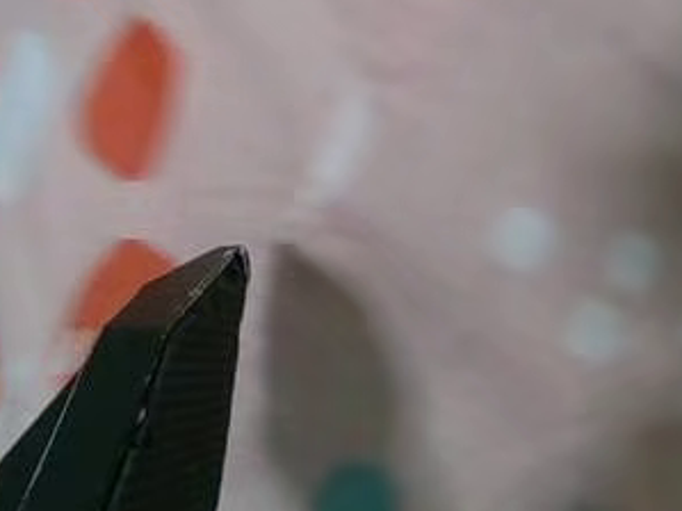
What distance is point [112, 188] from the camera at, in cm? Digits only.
14.5
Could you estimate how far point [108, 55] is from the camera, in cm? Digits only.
14.7
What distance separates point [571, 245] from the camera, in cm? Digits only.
10.9
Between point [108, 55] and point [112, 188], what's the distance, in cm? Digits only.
2.1
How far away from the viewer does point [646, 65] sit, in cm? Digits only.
10.6
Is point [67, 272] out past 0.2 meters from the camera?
no
